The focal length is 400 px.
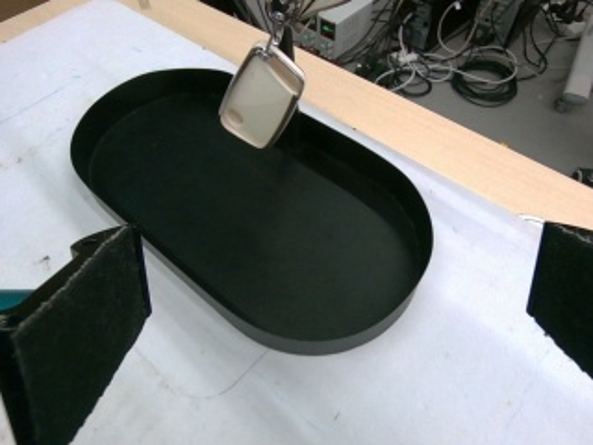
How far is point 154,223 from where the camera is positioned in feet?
0.974

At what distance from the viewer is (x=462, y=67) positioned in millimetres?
1390

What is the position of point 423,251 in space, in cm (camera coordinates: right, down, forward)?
(8.5, 1.9, 27.1)

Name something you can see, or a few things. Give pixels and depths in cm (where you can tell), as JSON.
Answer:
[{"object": "pale tag", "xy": [262, 84], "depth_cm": 21.9}, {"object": "black tray", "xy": [382, 306]}]

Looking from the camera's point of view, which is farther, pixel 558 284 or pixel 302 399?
pixel 302 399

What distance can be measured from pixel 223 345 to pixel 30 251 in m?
0.160

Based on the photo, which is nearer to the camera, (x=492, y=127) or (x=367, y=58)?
(x=492, y=127)

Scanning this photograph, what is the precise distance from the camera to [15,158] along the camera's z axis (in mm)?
342

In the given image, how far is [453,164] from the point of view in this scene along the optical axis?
35.0 cm

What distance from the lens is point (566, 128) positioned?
1.230 metres

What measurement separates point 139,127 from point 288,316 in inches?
8.72

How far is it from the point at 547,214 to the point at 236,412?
0.900 feet

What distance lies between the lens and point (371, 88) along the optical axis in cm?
41.2

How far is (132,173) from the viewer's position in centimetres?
32.6

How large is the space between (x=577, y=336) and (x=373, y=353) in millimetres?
173

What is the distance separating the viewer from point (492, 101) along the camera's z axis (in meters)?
1.306

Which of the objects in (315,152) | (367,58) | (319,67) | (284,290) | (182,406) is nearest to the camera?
(182,406)

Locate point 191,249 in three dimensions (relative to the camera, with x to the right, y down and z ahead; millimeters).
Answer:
(-74, 19, 284)
